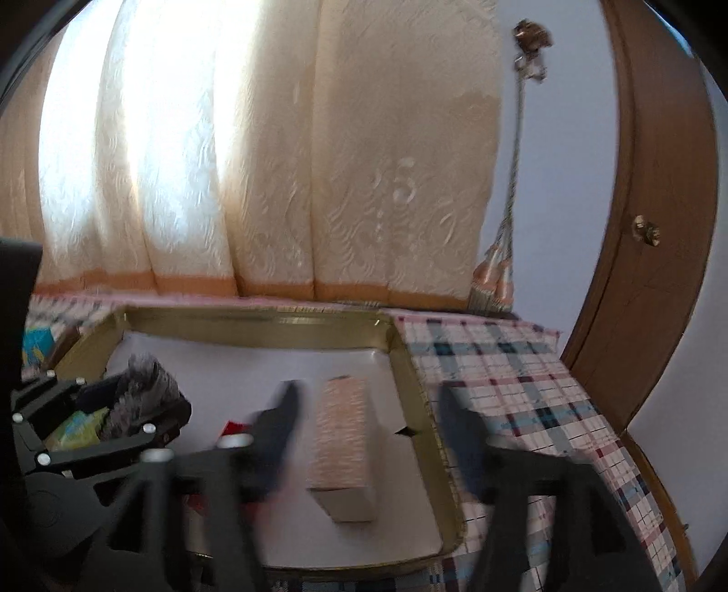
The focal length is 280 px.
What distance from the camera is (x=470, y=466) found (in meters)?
0.077

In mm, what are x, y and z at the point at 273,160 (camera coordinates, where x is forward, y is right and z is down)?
(259, -102, -166)

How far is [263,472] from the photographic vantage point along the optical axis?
0.071 meters

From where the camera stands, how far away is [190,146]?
226mm

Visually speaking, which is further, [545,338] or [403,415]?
[545,338]

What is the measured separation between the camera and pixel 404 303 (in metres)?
0.369

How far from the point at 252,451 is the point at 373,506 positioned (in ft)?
0.266

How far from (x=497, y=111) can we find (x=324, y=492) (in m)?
0.372

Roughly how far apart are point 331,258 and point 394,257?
0.076 meters

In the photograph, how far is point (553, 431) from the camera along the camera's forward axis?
19.0cm

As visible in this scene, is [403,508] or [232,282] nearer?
[403,508]

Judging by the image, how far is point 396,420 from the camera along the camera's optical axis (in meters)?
0.191

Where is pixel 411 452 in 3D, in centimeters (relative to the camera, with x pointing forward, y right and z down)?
(16.7, 2.9, 9.1)

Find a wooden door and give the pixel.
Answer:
(659,227)

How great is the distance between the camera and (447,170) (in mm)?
272

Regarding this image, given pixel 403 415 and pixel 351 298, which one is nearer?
pixel 403 415

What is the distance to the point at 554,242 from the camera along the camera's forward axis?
1.278 feet

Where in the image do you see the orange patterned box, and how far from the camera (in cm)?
(344, 437), 12.9 cm

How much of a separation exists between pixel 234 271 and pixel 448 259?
27.7cm
